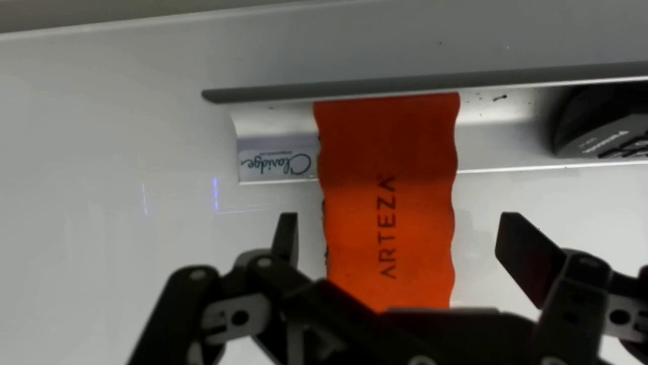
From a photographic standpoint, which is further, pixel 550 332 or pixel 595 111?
pixel 595 111

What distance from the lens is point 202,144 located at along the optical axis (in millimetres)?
209

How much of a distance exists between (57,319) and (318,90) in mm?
222

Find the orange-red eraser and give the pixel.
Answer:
[354, 152]

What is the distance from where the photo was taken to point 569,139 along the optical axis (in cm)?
16.6

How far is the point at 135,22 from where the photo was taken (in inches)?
8.16

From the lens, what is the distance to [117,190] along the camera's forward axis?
21.7cm

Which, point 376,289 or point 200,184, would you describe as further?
point 200,184

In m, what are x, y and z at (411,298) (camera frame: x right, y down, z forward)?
(0.035, 0.048, 0.157)

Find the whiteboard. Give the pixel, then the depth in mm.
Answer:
(127, 279), 226 mm

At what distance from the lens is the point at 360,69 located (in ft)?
0.64

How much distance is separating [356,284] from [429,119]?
73 mm

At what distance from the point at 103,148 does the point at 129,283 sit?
0.08 meters

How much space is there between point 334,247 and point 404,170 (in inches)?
1.64

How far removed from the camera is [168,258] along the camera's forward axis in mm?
224

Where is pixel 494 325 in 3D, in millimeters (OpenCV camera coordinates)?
(41, 35, 91)

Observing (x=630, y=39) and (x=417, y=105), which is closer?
(x=417, y=105)

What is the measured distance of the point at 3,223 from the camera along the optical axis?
223 mm

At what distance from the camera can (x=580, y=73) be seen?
13.4 cm
